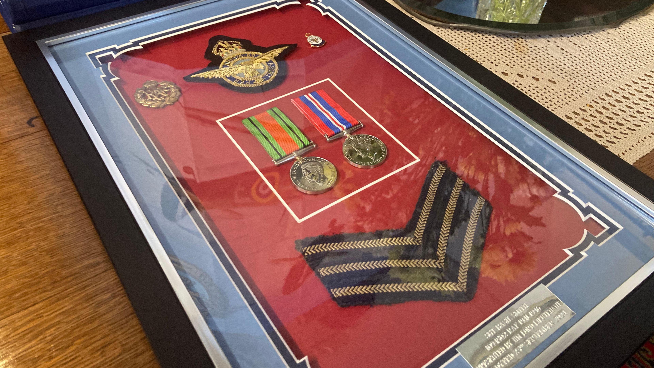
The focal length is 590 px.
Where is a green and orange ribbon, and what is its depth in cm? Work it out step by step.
Pixel: (277, 134)
Edge pixels: (250, 116), (303, 150)
Size in pixels = √((303 − 250)² + (150 − 116)²) = 63 px
True size ≈ 5.1 cm
Distance = focal length × true size ÷ size in pixels = 590 × 5.1 ÷ 63 = 47.8 cm
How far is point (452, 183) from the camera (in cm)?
46.2
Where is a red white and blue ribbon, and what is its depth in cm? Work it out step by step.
Pixel: (324, 112)
Edge pixels: (298, 97), (350, 128)
Size in pixels = √((350 − 298)² + (128 − 97)²) = 61 px
True size ≈ 5.1 cm
Distance = focal length × true size ÷ size in pixels = 590 × 5.1 ÷ 61 = 49.3 cm
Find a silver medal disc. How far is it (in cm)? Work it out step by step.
Pixel: (313, 175)
Edge pixels: (290, 172), (335, 177)
Size in pixels = √((335 − 290)² + (177 − 172)²) = 45 px
True size ≈ 3.5 cm
Distance = focal length × true size ÷ size in pixels = 590 × 3.5 ÷ 45 = 45.9 cm
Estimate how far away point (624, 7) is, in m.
0.681
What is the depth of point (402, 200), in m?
0.449
